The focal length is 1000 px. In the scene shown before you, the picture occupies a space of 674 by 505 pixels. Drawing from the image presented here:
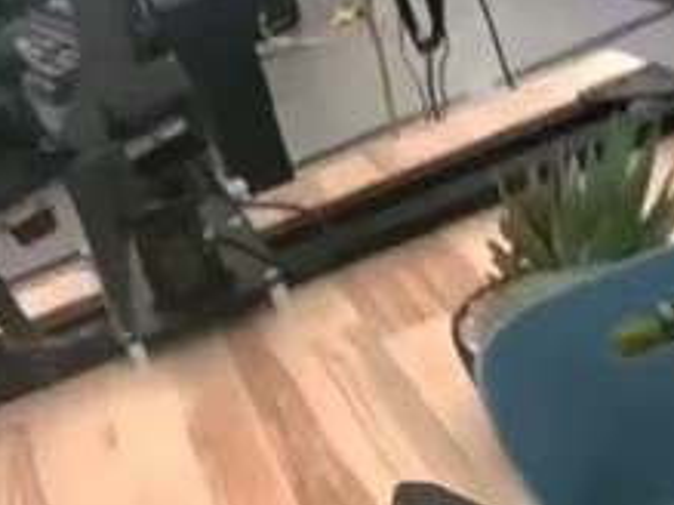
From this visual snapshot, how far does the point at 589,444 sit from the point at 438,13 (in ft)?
3.836

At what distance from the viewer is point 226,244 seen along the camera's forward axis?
716 millimetres

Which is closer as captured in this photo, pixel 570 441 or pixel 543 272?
pixel 570 441

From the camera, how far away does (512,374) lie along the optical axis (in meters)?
0.402

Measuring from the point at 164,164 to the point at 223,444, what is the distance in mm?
199

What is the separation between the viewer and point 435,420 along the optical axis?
0.553 m

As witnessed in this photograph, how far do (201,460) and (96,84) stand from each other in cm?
24.8

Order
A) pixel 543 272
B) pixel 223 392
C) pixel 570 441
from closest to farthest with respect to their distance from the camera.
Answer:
1. pixel 570 441
2. pixel 543 272
3. pixel 223 392

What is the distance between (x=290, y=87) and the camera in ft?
11.154

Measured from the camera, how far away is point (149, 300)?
0.705m

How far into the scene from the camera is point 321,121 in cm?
306.8

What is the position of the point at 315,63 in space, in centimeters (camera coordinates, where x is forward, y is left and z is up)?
(354.7, 9.1, 63.5)

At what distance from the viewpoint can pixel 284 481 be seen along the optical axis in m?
0.536

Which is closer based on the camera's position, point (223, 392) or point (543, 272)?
point (543, 272)

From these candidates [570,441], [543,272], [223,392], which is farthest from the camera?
[223,392]

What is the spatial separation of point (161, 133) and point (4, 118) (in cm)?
22.1

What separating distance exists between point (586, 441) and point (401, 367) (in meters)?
0.183

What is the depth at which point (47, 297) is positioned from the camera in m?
0.798

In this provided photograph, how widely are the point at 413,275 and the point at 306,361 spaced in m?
0.104

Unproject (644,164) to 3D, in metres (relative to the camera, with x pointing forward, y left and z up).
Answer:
(0.517, -0.137, 0.039)

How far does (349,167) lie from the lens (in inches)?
33.86

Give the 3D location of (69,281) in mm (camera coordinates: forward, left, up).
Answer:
(817, 222, -23)
